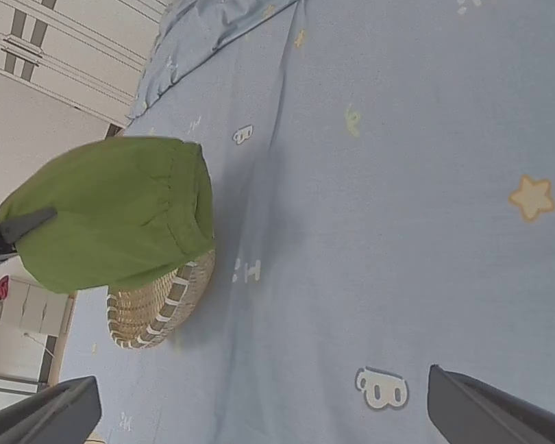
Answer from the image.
| point (466,327) depth from viewpoint | 10.2 inches. |
| point (317,228) depth from viewpoint | 16.0 inches. |
| point (63,90) vs point (258,66) closest | Point (258,66). |
| camera range to point (25,207) | 14.7 inches. |
| point (448,166) depth estimate | 12.3 inches. |
| range to point (26,127) | 95.4 inches. |
